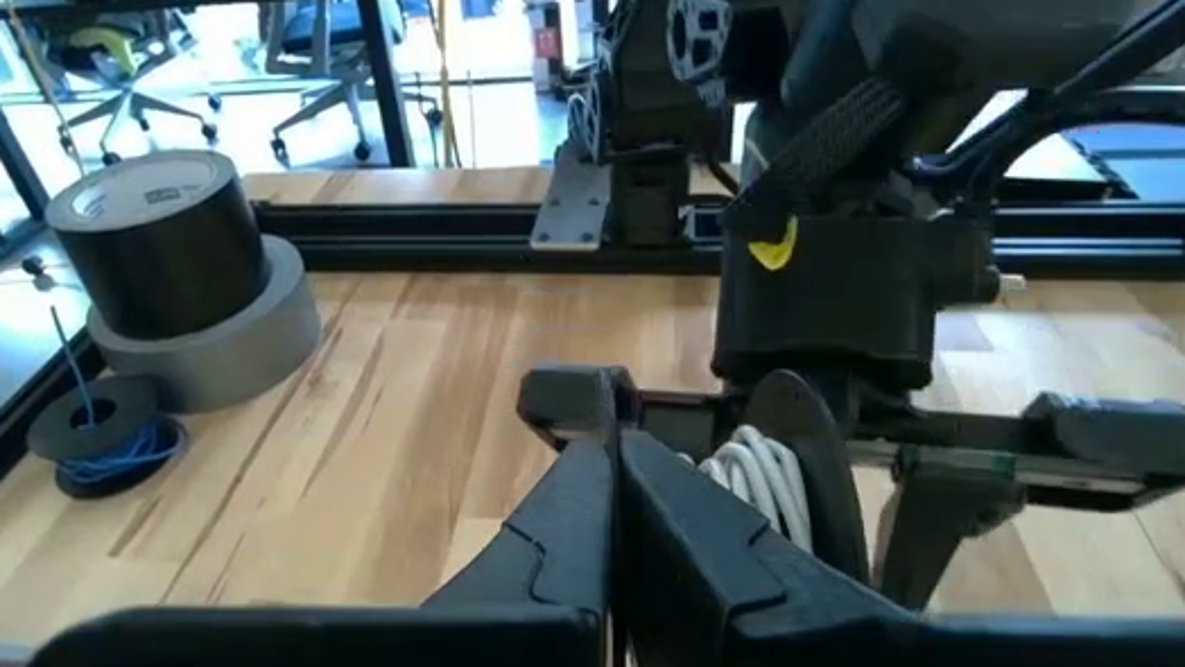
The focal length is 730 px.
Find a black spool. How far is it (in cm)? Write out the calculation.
Location: (150, 220)
Opposite edges: (81, 277), (252, 210)
Size in the image = √((252 - 81)² + (277 - 210)²) = 184 px
Real size ≈ 10.0 cm
Depth = focal length · real size / size in the image = 730 · 10.0 / 184 = 39.7 cm
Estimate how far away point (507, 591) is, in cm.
6.1
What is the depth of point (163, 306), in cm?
41.8
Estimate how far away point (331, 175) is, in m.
0.69
